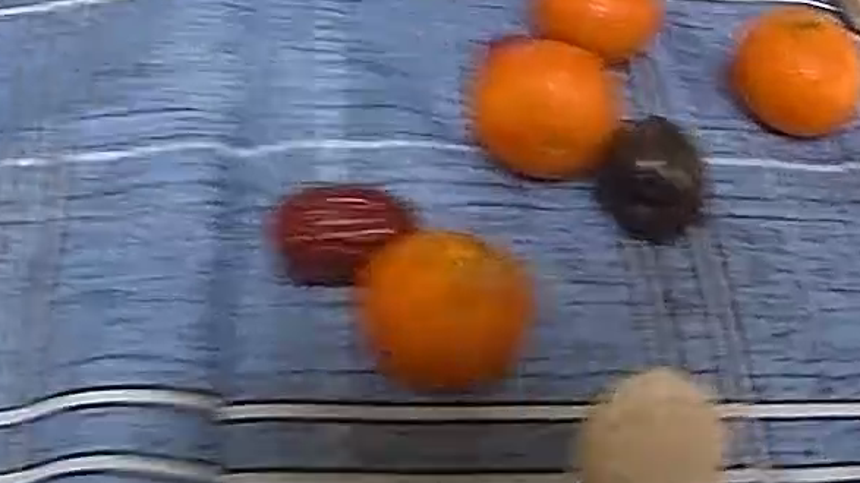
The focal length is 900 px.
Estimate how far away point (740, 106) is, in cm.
22.4
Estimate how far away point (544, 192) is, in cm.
20.8
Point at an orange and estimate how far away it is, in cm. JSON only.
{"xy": [444, 306], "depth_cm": 16.3}
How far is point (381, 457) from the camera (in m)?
0.172
